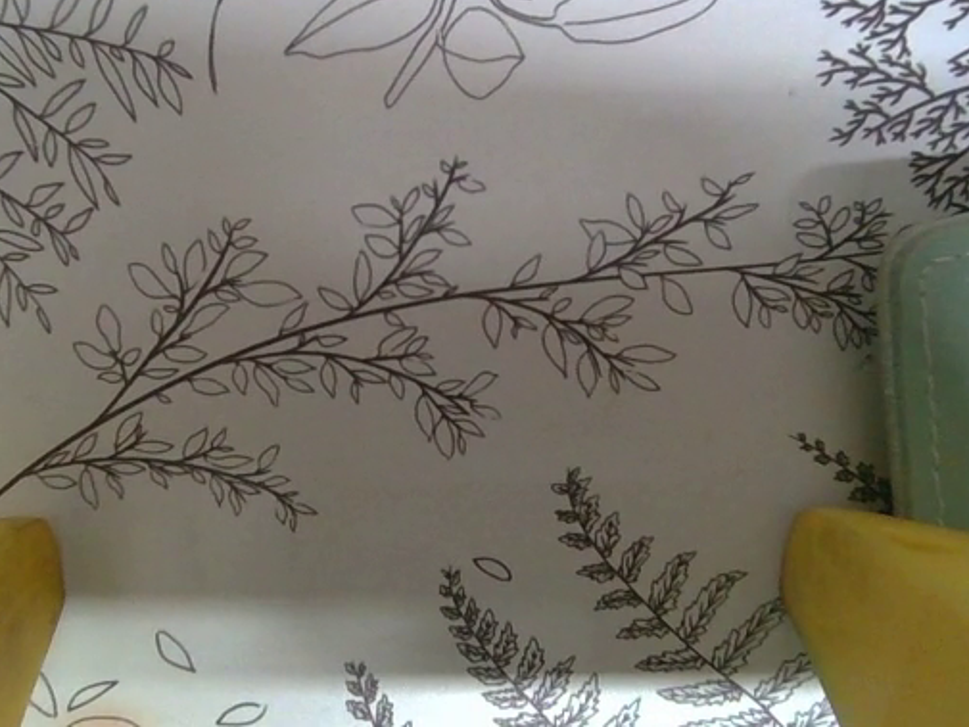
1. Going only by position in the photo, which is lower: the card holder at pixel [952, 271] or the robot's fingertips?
The robot's fingertips
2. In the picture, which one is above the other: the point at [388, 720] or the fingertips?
The fingertips
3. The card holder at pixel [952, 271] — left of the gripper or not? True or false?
False
